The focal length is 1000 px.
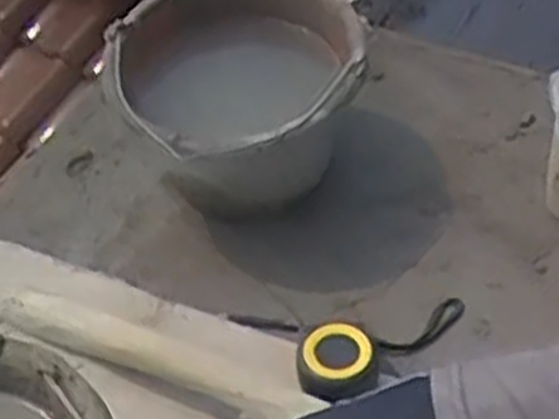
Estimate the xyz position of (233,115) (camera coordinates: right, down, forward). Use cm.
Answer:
(-4.7, -9.6, 101.4)

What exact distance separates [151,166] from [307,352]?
28.6cm

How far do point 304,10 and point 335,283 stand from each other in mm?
284

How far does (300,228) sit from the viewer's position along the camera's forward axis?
3.121 feet

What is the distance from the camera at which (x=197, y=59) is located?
38.15 inches

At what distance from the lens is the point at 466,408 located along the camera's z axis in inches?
19.43

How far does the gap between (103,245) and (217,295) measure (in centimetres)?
12.2

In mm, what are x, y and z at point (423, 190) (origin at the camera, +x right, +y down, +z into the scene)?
(140, -18, 966)

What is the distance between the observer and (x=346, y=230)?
3.103ft

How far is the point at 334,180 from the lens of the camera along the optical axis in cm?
96.4

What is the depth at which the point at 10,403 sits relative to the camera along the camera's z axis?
71.8 centimetres

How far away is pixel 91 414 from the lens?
0.68 metres

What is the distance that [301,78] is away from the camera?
108.4 cm

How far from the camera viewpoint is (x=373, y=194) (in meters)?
0.96

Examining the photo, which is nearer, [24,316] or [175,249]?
[24,316]

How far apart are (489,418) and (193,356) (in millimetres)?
403

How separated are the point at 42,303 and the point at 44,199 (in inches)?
5.61

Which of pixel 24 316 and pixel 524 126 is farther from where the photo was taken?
pixel 524 126

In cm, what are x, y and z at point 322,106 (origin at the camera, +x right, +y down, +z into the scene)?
(3.8, -8.9, 86.5)

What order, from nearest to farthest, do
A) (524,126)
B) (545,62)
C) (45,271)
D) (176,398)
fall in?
(176,398) < (45,271) < (524,126) < (545,62)

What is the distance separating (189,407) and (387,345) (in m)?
0.18

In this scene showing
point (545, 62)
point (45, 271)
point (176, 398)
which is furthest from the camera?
point (545, 62)

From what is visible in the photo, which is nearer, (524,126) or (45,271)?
(45,271)
